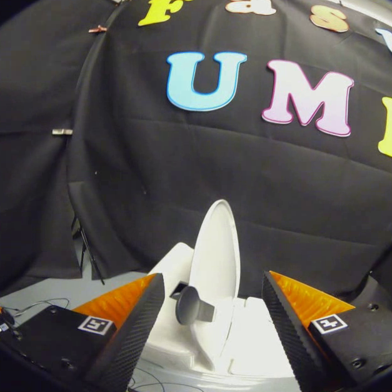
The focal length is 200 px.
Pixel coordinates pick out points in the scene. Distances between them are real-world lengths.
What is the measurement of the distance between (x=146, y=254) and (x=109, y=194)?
1.534ft

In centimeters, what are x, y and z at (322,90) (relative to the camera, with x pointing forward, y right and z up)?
(55.7, 48.0, 47.3)

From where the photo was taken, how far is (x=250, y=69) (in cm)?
61.8

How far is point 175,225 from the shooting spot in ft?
3.27

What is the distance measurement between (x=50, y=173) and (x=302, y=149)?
115.4 cm

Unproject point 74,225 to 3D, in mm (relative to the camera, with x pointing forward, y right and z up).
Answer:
(1080, -764, -214)

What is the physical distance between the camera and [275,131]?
0.69m

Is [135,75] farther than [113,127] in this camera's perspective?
No

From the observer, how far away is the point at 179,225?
98.7 cm

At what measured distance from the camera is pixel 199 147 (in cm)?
80.1

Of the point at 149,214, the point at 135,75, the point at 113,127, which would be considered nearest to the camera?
the point at 135,75

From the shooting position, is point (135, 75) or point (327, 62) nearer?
point (327, 62)

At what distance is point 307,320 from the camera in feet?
0.23

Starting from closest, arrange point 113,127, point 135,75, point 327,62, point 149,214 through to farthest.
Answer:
1. point 327,62
2. point 135,75
3. point 113,127
4. point 149,214

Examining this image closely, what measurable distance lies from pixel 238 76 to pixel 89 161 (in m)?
0.84

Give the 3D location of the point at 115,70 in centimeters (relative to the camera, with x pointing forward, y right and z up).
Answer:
(74.4, -42.8, 69.7)

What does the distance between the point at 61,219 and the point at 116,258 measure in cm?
48.8

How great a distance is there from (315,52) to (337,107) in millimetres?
297

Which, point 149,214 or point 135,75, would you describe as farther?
point 149,214

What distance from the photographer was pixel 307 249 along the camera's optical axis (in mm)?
834

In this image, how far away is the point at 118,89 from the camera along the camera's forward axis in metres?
0.78

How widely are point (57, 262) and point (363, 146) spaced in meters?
1.84

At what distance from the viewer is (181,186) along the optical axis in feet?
2.94
